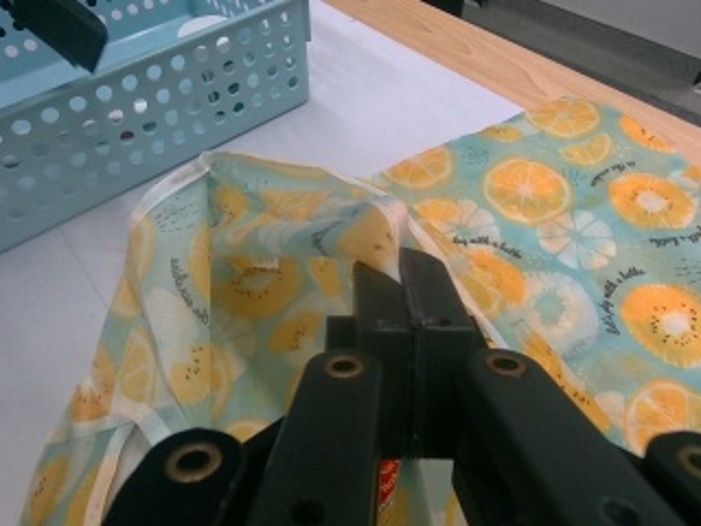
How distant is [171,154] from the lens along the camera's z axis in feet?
1.024

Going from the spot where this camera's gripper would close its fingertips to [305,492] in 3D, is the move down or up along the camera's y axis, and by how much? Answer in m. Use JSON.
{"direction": "down", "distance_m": 0.018}

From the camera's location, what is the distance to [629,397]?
8.40 inches

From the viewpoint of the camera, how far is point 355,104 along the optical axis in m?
0.355

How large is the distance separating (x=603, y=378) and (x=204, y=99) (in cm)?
27.3

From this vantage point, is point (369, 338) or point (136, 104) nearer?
point (369, 338)

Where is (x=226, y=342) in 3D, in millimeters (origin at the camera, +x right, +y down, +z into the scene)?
(-57, 37, 222)

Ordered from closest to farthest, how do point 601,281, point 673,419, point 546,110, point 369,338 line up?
point 369,338 < point 673,419 < point 601,281 < point 546,110

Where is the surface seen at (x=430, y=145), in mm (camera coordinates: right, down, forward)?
(55, -80, 324)

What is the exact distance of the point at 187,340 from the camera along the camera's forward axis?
0.182 meters

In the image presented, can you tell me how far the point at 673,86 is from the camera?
4.582 feet

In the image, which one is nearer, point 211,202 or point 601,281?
point 211,202

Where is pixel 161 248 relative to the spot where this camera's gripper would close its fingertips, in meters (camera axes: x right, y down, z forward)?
(-0.085, -0.012, 0.079)

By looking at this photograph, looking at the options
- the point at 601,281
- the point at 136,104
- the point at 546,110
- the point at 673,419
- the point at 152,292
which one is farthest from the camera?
the point at 546,110

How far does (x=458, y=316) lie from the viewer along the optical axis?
0.085 meters

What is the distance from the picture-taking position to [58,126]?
25.4 centimetres

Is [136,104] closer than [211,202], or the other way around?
[211,202]

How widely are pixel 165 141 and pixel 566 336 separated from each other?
26.0cm

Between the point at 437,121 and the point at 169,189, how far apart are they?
210mm

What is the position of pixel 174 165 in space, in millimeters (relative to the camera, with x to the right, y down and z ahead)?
(-118, -66, 319)

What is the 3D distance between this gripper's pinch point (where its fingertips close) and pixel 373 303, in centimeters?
2.0

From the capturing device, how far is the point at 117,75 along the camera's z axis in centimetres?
25.5

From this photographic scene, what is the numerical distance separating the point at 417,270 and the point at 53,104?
23.1 cm

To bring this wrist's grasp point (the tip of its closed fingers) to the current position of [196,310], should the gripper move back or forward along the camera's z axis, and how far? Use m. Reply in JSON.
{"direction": "forward", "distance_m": 0.075}

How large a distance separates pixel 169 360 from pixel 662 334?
0.226m

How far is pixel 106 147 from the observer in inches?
11.02

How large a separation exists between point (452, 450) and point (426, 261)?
0.052 metres
